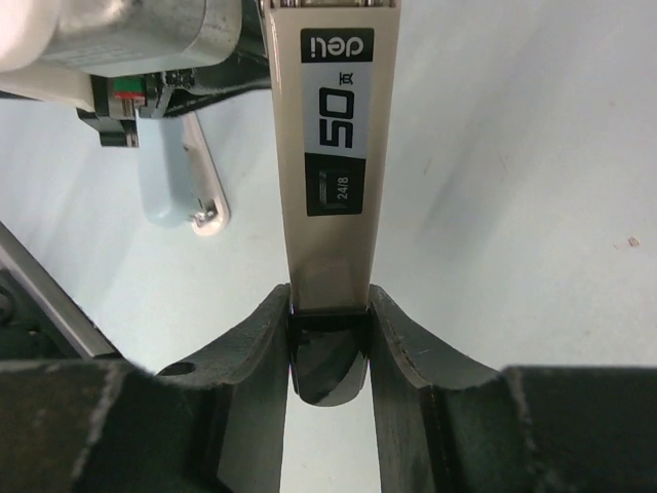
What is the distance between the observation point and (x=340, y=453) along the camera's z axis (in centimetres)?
23.5

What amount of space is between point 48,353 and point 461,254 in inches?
13.56

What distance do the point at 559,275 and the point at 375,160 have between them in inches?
5.77

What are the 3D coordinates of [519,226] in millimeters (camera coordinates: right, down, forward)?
(95, -12, 203)

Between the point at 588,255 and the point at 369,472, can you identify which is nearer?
the point at 588,255

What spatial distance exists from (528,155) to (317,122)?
158mm

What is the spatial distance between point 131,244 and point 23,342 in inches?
4.97

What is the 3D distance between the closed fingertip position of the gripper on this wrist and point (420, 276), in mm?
88

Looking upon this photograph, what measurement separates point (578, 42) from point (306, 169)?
0.186 m

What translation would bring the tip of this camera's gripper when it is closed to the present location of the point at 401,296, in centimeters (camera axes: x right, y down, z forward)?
(4.0, 1.0, 7.7)

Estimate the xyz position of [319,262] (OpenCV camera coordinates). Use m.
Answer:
(-0.004, 0.004, 0.111)

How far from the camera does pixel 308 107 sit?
8.4 cm

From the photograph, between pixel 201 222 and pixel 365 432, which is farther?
pixel 201 222

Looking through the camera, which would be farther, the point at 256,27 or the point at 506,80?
the point at 506,80

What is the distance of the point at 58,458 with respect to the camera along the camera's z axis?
30 mm

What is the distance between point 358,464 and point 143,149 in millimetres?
236

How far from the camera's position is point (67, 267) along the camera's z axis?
35.5 cm

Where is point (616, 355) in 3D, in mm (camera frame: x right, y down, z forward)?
(130, 49, 182)

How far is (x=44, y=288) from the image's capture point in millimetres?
361

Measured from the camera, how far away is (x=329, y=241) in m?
0.107

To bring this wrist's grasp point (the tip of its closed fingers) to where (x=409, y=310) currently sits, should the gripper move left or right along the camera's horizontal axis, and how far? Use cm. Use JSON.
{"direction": "right", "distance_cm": 4.4}

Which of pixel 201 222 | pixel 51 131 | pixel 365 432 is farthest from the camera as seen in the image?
pixel 51 131

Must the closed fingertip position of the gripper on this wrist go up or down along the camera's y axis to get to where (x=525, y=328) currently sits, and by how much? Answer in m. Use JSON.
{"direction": "down", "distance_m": 0.022}

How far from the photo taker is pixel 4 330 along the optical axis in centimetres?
33.7

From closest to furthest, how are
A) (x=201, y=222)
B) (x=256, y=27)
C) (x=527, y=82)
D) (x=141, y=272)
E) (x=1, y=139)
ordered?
(x=256, y=27)
(x=527, y=82)
(x=201, y=222)
(x=141, y=272)
(x=1, y=139)

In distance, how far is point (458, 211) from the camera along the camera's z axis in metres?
0.217

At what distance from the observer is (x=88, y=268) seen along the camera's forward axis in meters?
0.343
